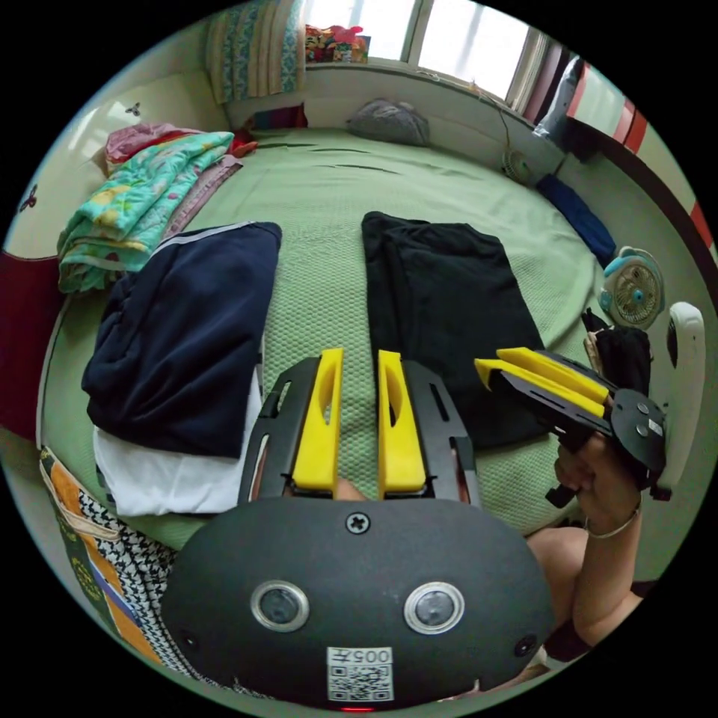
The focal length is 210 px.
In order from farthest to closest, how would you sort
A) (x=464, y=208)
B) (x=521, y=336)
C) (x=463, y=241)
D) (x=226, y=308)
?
(x=464, y=208), (x=463, y=241), (x=521, y=336), (x=226, y=308)

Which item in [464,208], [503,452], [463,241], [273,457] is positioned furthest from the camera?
[464,208]

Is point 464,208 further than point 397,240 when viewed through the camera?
Yes

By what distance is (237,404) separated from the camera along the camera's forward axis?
174mm

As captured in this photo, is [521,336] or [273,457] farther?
[521,336]

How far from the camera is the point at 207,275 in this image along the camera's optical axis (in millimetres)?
192

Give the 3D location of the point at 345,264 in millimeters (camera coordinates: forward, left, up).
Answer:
(270, 24, 137)

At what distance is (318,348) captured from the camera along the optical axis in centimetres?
22.3

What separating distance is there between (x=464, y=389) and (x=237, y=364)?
242 millimetres

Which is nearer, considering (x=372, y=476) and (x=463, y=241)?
(x=372, y=476)

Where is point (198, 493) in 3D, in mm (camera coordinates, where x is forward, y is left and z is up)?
(152, 171, -135)

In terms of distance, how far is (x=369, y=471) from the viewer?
0.628ft

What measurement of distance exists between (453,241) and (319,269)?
231 millimetres

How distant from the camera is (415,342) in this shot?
9.01 inches

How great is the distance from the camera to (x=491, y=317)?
263 mm

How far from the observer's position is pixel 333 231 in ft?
0.982

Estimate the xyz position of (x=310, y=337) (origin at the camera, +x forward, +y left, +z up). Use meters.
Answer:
(0.226, 0.058, 0.029)

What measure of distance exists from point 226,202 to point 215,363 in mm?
448

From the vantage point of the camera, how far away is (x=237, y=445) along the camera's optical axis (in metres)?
0.171

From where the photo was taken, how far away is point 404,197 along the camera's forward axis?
0.379 m

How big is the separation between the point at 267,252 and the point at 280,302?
6.6cm

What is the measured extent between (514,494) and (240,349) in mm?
359

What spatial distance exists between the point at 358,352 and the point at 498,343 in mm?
190
